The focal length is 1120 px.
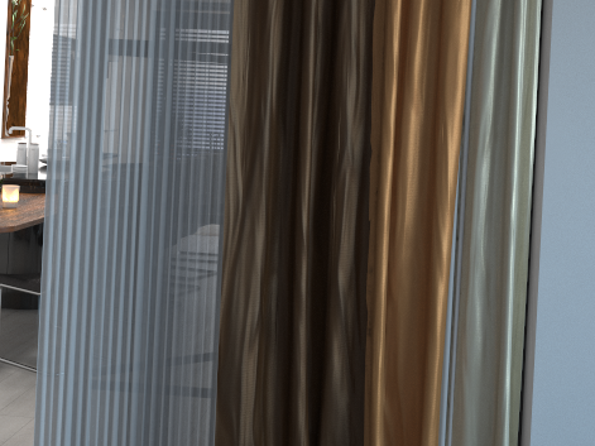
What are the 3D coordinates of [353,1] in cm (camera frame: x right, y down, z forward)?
(15, -59, 295)

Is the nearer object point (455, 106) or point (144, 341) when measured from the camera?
point (455, 106)

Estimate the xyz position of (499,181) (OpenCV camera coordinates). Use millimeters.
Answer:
(540, -112, 2997)

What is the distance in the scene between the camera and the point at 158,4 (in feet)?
10.1

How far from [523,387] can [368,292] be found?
627 millimetres

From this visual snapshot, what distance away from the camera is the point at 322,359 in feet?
10.00

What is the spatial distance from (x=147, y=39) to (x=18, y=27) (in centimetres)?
909

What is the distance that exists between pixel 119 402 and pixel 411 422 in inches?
32.1

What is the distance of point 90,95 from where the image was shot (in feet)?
10.3

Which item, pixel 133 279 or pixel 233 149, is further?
pixel 133 279

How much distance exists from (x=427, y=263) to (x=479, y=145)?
34 centimetres

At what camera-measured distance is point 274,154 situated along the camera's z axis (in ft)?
9.76

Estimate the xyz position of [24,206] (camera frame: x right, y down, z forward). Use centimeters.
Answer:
(-157, -10, 644)

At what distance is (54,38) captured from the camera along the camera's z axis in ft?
10.2

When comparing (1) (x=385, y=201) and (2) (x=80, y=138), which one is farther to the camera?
(2) (x=80, y=138)

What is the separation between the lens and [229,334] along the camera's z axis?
2958 millimetres

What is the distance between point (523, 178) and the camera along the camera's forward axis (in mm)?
3003

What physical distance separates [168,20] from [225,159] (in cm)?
42

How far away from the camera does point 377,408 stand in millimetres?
2981

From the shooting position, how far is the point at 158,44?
10.2ft

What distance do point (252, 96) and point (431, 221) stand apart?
1.90 ft
